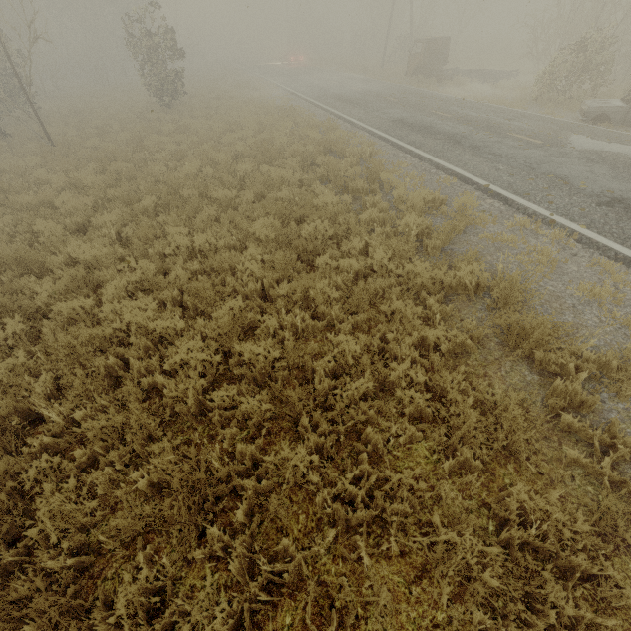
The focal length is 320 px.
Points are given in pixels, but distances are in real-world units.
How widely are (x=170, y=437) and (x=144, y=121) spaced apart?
20.1m

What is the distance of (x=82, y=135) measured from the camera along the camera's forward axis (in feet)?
51.6

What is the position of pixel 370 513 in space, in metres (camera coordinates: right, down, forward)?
(0.52, 1.87, 2.99)

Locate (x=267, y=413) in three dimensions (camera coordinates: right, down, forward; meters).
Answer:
(-0.58, 1.19, 3.88)

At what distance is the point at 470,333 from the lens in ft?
14.9

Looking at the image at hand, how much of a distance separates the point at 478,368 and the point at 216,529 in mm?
3718

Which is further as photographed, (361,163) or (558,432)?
(361,163)

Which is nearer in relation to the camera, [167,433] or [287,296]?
[167,433]

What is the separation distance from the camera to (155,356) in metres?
4.79

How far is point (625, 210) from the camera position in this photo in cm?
682

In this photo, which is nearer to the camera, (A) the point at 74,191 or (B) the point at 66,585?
(B) the point at 66,585

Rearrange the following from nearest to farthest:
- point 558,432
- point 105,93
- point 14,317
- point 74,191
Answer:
1. point 558,432
2. point 14,317
3. point 74,191
4. point 105,93

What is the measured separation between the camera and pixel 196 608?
8.62 ft

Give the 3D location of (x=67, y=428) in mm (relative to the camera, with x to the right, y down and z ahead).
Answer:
(-3221, 1466, 4118)

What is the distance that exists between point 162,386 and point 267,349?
152cm

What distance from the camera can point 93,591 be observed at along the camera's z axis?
287cm

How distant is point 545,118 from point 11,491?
18969 millimetres

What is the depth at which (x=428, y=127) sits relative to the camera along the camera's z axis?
1302 cm

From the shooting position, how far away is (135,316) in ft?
15.8

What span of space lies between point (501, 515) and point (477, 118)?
51.2 feet

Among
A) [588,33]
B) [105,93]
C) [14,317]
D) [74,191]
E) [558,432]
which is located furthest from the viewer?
[105,93]

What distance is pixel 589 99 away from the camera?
46.0 feet
